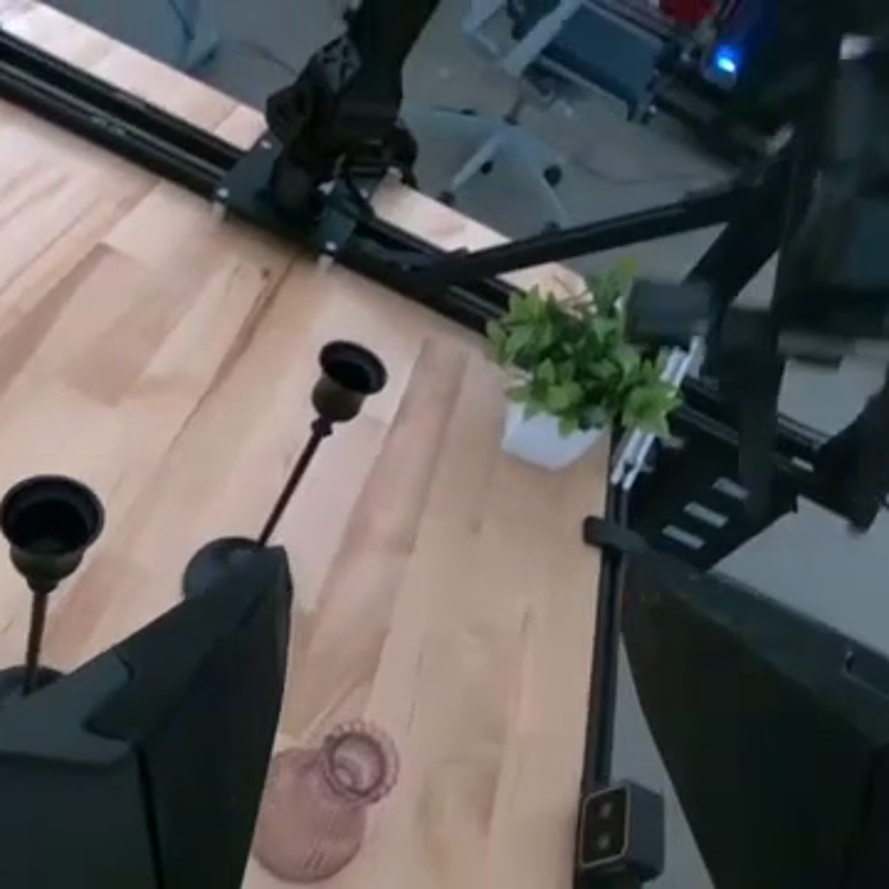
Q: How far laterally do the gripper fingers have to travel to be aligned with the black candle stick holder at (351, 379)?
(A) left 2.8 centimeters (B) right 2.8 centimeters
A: A
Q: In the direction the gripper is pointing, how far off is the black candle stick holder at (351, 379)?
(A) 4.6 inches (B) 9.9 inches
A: B
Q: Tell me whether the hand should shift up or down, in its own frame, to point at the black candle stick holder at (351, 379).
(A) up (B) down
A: B
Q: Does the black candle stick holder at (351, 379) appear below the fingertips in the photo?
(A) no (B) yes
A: A
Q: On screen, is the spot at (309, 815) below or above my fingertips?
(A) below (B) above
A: A
